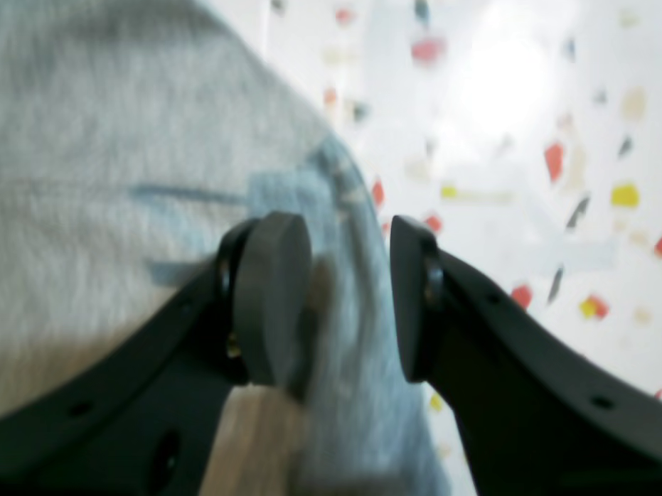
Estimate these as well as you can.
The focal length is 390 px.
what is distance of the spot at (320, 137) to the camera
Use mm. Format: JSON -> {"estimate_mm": 148}
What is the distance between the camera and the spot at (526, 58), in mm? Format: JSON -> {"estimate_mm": 149}
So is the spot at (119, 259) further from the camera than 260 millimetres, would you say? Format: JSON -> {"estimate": false}
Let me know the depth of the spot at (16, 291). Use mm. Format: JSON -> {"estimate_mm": 145}
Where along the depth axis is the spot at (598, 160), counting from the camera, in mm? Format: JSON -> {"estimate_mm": 155}
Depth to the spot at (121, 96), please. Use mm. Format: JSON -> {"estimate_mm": 143}
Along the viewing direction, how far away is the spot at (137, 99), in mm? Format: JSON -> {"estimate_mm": 144}
